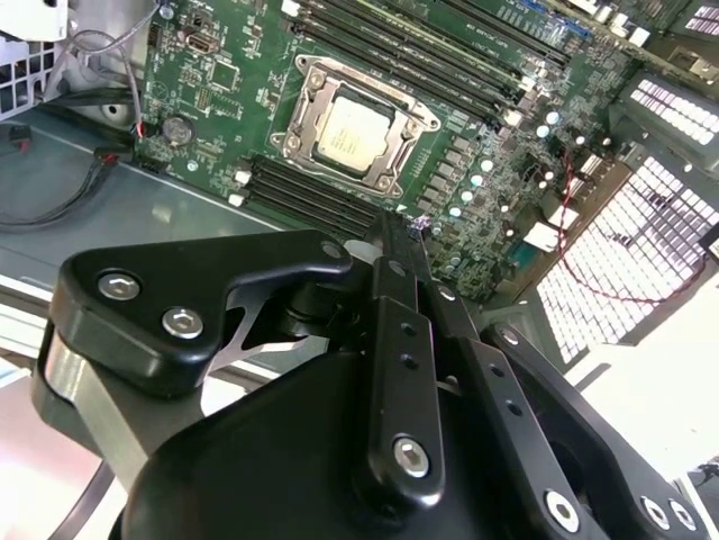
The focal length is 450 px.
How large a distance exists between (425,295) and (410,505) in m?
0.070

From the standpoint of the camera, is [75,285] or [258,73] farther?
[258,73]

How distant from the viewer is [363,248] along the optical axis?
139 mm

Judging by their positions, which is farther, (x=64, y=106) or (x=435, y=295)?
(x=64, y=106)

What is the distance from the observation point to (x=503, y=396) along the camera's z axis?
8.4cm

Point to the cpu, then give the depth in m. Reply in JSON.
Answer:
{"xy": [349, 132], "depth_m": 0.300}

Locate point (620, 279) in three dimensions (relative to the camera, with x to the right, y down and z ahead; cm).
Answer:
(14.4, 0.7, 24.2)

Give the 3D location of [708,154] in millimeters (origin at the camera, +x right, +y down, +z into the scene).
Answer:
(157, -51, 197)

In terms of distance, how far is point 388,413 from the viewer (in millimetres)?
68

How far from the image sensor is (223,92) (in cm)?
30.0

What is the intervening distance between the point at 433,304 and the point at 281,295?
0.132 ft

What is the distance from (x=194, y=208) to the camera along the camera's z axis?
1.074 feet

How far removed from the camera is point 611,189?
28.1 centimetres

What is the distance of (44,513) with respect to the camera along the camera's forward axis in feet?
1.000

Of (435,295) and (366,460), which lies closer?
(366,460)

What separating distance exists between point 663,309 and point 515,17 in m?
0.182

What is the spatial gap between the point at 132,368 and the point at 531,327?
0.911 feet

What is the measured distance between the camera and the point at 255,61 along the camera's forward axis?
0.286 metres
